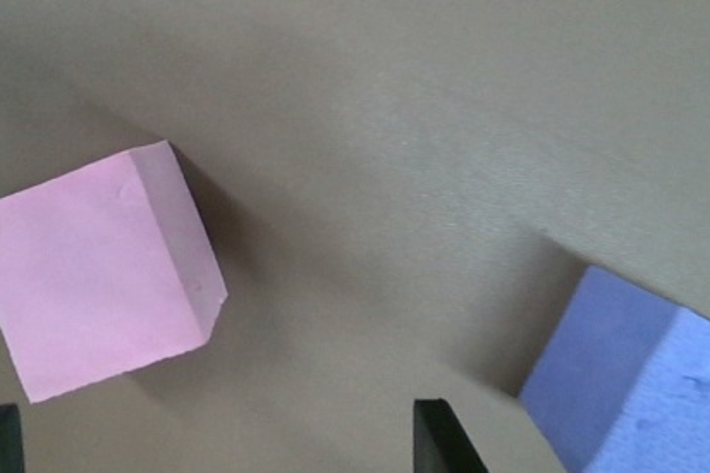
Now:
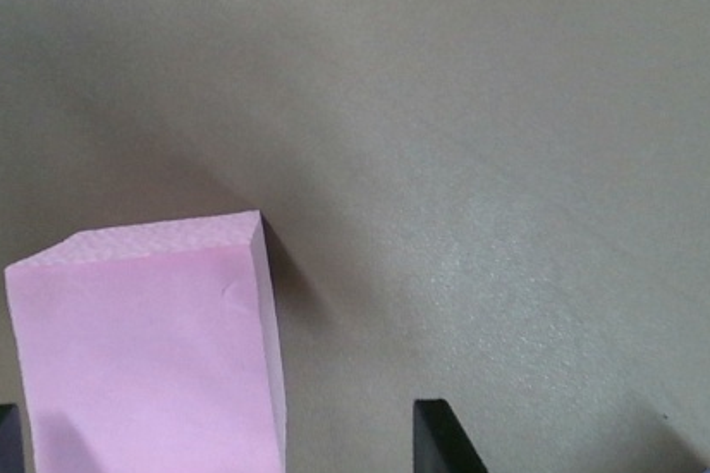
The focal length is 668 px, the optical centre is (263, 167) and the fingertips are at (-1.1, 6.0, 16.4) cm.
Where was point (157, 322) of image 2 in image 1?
[76, 229]
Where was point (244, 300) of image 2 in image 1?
[136, 195]
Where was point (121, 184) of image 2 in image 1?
[54, 146]
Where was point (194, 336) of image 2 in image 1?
[106, 232]
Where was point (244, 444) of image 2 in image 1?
[165, 307]
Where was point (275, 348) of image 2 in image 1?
[205, 244]
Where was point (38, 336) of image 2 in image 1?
out of view
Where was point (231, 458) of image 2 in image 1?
[157, 320]
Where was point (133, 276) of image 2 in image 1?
[48, 198]
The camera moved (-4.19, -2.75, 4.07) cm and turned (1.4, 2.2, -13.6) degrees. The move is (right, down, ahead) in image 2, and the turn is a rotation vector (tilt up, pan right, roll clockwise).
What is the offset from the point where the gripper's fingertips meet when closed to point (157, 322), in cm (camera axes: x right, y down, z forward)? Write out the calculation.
Match in image 1: (76, 229)
Lens distortion: small
With the camera's turn undone = (76, 229) rotated by (-1.4, -2.2, 13.6) degrees = (36, 197)
Parallax in y = 197 − 322 = -125 px
Pixels from centre = 197 − 167 = 30 px
Depth = (focal length × move down − pixels from centre × move ahead) ÷ parallax = (668 × (-2.75) − 30 × 4.07) ÷ (-125) = (-1837 − 122.1) ÷ (-125) = -1959.1 ÷ (-125) = 15.7 cm
Right of the camera = (x − centre x) × depth ÷ focal length = (157 − 263) × 15.7 ÷ 668 = -2.5 cm
Down from the camera = (y − centre y) × depth ÷ focal length = (322 − 167) × 15.7 ÷ 668 = 3.6 cm
From the fingertips = (right, down, depth) − fingertips = (-2.5, 3.6, 15.7) − (-1.1, 6.0, 16.4) = (-1.4, -2.4, -0.7) cm
Is that point where the fingertips would close? no
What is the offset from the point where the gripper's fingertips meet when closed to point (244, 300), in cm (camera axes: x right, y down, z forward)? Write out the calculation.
Match in image 1: (136, 195)
Lens distortion: small
With the camera's turn undone = (136, 195) rotated by (-1.4, -2.2, 13.6) degrees = (104, 178)
Parallax in x = 104 − 244 = -140 px
Pixels from centre = 104 − 263 = -159 px
Depth = (focal length × move right − pixels from centre × move ahead) ÷ parallax = (668 × (-4.19) − (-159) × 4.07) ÷ (-140) = (-2798.92 − (-647.13)) ÷ (-140) = -2151.79 ÷ (-140) = 15.4 cm
Right of the camera = (x − centre x) × depth ÷ focal length = (244 − 263) × 15.4 ÷ 668 = -0.4 cm
Down from the camera = (y − centre y) × depth ÷ focal length = (300 − 167) × 15.4 ÷ 668 = 3.1 cm
From the fingertips = (right, down, depth) − fingertips = (-0.4, 3.1, 15.4) − (-1.1, 6.0, 16.4) = (0.7, -2.9, -1.0) cm
Is that point where the fingertips would close? no
